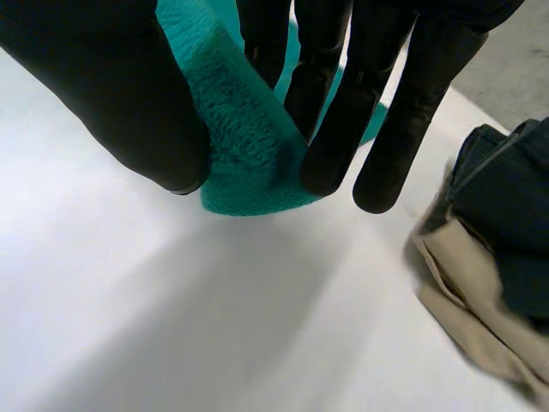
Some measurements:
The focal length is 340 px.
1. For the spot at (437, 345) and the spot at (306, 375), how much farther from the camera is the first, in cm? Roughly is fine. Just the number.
5
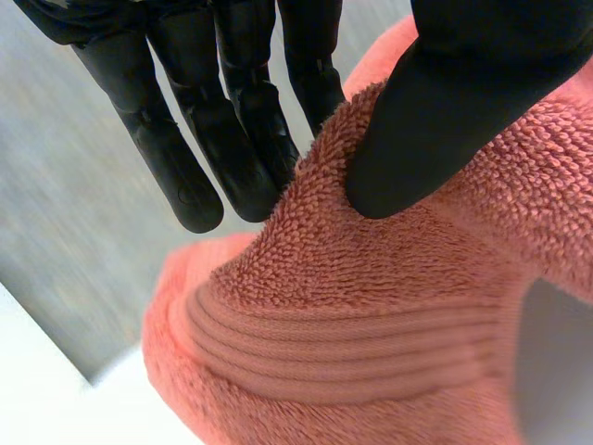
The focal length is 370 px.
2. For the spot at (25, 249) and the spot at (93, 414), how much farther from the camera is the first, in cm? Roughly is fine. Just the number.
7
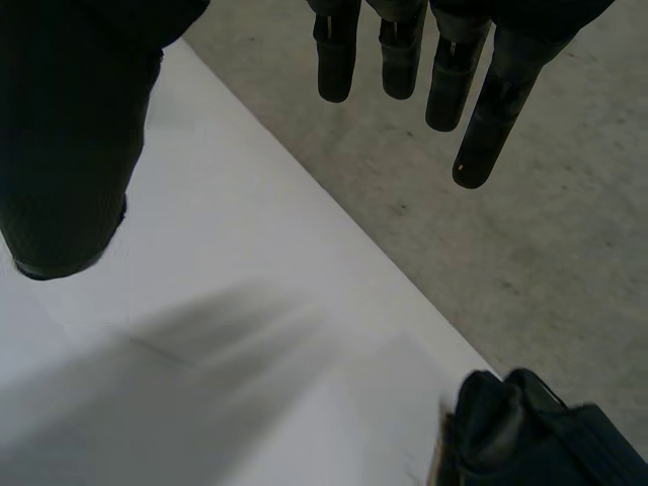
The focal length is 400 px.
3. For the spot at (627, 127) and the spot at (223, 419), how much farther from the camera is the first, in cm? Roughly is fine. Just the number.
32
